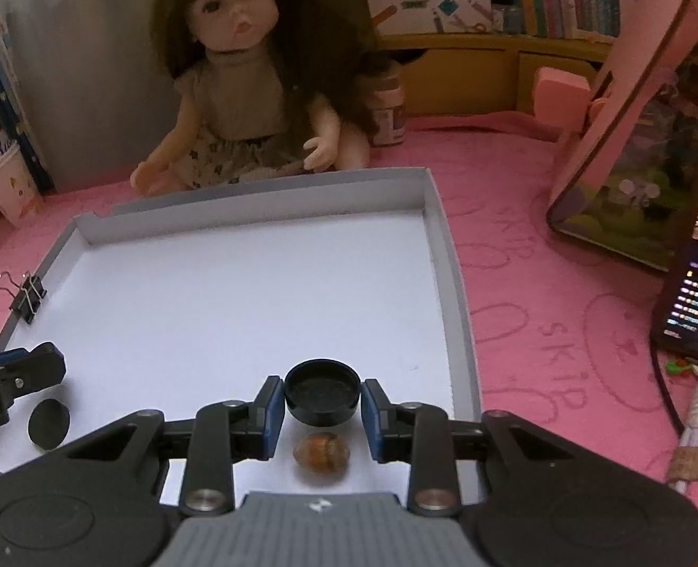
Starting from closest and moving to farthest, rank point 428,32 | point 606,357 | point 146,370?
point 606,357 → point 146,370 → point 428,32

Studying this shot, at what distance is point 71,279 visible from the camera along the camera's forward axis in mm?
273

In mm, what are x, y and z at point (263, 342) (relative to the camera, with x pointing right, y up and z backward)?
(-47, -33, -215)

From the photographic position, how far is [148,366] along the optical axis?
212 millimetres

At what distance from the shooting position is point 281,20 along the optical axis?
0.246m

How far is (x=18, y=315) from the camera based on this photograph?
0.716ft

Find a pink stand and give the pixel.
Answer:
(643, 88)

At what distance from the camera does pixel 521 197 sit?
27.8cm

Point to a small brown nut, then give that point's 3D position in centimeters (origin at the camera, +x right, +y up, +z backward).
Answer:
(322, 452), at (-1.0, -7.2, -15.6)

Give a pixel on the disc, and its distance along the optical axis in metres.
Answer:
(49, 423), 0.178 metres

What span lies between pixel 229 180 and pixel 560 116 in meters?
0.270

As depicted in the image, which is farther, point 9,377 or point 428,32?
point 428,32

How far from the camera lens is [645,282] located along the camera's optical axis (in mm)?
210

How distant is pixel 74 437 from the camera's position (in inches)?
7.07

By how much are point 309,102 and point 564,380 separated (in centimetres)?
26.0

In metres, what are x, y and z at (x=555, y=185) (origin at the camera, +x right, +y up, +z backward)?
(0.144, 0.068, -0.241)

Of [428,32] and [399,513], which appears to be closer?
[399,513]

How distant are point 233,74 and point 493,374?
279 mm

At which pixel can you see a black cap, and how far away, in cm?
(322,390), 16.5 cm

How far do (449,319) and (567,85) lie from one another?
17.6 centimetres

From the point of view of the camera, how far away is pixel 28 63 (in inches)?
11.58
